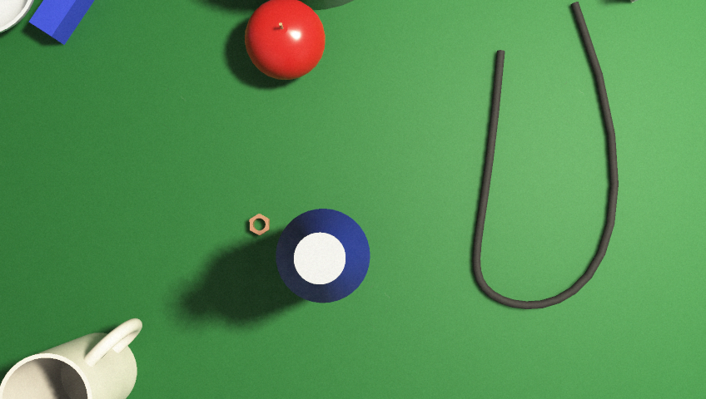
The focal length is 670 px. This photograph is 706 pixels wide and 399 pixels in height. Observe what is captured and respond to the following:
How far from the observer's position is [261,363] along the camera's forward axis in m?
0.568

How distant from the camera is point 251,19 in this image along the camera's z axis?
0.536 meters

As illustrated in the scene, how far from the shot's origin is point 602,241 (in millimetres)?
571

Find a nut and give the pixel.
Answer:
[264,229]

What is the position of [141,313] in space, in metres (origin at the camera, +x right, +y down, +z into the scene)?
(-0.180, 0.097, 0.569)

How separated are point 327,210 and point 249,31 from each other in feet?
0.591

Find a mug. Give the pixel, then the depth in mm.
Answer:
[89, 364], 481 mm

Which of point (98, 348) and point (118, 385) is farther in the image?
point (118, 385)

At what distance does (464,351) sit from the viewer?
22.44 inches

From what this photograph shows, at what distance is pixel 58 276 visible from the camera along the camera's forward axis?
1.869ft

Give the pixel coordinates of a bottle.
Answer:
(322, 255)

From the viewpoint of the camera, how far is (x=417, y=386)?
22.36 inches

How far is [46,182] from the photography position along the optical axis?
57.4cm

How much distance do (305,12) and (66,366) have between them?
0.354 m

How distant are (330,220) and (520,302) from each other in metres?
0.220

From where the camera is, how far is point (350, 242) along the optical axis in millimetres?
422

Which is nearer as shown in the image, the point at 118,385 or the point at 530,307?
the point at 118,385

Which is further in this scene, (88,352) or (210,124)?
(210,124)

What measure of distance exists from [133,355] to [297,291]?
0.210 metres

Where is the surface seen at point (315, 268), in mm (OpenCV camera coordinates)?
(-22, 40, 388)
